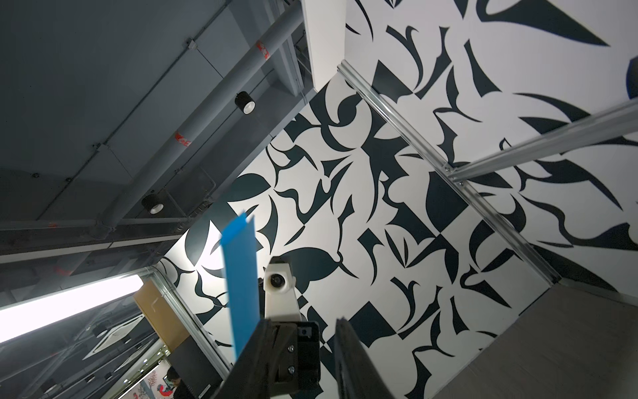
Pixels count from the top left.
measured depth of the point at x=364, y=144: 78 centimeters
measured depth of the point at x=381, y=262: 76 centimeters
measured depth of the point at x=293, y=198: 80 centimeters
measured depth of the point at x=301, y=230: 80 centimeters
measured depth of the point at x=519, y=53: 35 centimeters
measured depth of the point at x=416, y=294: 74 centimeters
